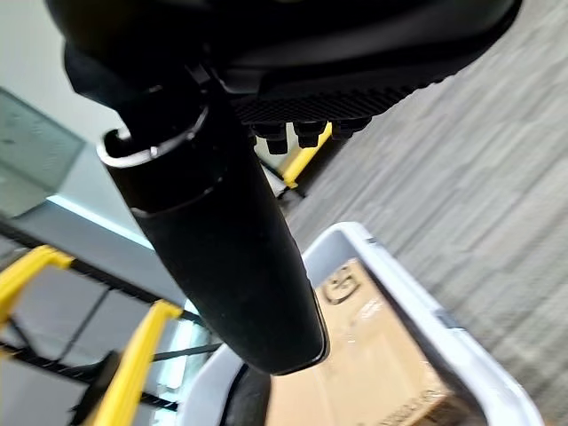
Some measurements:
### Find the distance between the point at (534,319) and the camera. (in inches) No need to be exact. Format: JSON
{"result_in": 21}

### Find the distance between the point at (342,278) and the camera. (in inches) No need to be exact. Format: JSON
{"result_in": 18}

### Find the distance between the point at (248,351) and the camera. (in inches) No need to be exact. Format: JSON
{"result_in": 3}

### Find the distance between the point at (251,116) and the camera. (in inches) No need to be exact. Format: JSON
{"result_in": 3}

### Find the distance between the point at (508,183) and the camera. (in inches) No need to be exact. Format: JSON
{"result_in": 29}

### Find the distance between the point at (524,17) and the camera. (in inches) No need to be exact. Format: JSON
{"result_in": 42}

### camera to the point at (376,211) distance pls
(in inches) No need to be exact. Format: JSON
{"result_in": 45}

